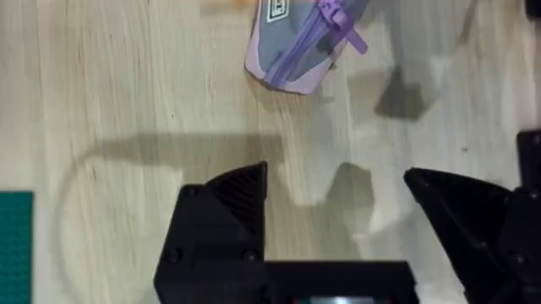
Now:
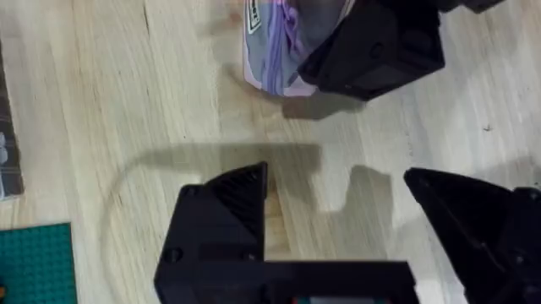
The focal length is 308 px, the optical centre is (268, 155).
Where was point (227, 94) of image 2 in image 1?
[224, 78]
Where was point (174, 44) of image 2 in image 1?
[174, 16]
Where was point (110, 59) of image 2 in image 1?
[101, 20]
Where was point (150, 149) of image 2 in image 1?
[133, 123]
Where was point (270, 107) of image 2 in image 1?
[265, 97]
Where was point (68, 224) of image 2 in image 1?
[31, 193]
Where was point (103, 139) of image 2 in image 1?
[83, 105]
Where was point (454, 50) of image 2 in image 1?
[445, 70]
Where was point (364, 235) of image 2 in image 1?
[341, 237]
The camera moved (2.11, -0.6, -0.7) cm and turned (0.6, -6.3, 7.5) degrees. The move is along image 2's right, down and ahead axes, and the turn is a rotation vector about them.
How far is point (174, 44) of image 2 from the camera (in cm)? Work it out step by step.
Same point in image 1: (174, 16)
Lens distortion: small
Corrected for the turn = (174, 16) rotated by (-0.6, 6.3, -7.5) degrees = (194, 35)
Shift in x = 194 - 174 = 20 px
Pixels from centre = 194 - 268 = -74 px
Depth = (focal length * move right - pixels from centre * move ahead) / shift = (308 * 2.11 - (-74) * (-0.7)) / 20 = (649.88 - 51.8) / 20 = 598.08 / 20 = 29.9 cm
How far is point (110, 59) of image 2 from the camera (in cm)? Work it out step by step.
Same point in image 1: (101, 20)
Lens distortion: small
Corrected for the turn = (101, 20) rotated by (-0.6, 6.3, -7.5) degrees = (128, 50)
Shift in x = 128 - 110 = 18 px
Pixels from centre = 128 - 268 = -140 px
Depth = (focal length * move right - pixels from centre * move ahead) / shift = (308 * 2.11 - (-140) * (-0.7)) / 18 = (649.88 - 98) / 18 = 551.88 / 18 = 30.7 cm
